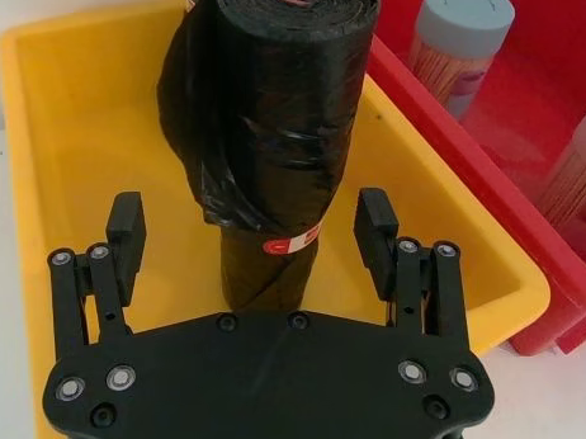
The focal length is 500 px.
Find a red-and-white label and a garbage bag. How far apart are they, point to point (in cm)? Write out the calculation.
Red-and-white label: pixel (292, 242), depth ~ 17.6 cm
Garbage bag: pixel (274, 104), depth ~ 13.0 cm
Gap across the image ~ 4.6 cm
Depth gap = 17.6 - 13.0 = 4.6 cm
Distance = sqrt(gap across the image**2 + depth gap**2) = sqrt(4.6**2 + 4.6**2) = 6.5 cm
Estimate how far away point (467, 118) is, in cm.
33.0
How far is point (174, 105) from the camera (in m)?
0.131
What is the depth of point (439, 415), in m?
0.097
